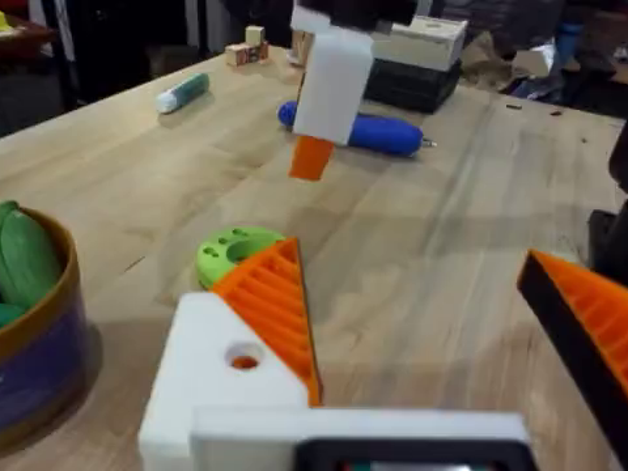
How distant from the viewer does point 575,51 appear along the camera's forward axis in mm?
1557

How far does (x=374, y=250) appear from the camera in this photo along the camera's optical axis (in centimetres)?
47.6

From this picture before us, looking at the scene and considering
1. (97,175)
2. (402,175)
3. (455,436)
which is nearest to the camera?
(455,436)

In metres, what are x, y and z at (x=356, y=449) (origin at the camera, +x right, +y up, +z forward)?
(0.009, -0.047, 0.105)

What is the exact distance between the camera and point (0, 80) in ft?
10.510

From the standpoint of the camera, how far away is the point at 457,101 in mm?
859

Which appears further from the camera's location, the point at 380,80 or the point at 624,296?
the point at 380,80

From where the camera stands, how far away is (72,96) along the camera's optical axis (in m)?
2.700

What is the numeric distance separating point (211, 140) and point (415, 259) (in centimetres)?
33.8

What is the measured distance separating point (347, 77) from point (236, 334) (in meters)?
0.193

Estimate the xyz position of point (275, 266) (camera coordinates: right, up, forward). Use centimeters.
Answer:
(-1.4, -1.2, 17.7)

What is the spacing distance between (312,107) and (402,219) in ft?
0.853

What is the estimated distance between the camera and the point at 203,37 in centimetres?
293.2

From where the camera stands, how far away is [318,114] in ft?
0.973

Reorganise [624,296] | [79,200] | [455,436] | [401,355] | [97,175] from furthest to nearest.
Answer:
[97,175]
[79,200]
[401,355]
[624,296]
[455,436]

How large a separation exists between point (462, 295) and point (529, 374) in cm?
9.0

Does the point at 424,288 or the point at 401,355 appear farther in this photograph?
the point at 424,288

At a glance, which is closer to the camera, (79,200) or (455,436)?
(455,436)

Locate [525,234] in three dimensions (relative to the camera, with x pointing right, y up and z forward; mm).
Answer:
(228, 1, 520)

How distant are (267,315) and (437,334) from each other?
26.5cm

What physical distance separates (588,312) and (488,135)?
0.619 m

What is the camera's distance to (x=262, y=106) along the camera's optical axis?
2.514 ft

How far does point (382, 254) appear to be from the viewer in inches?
18.54
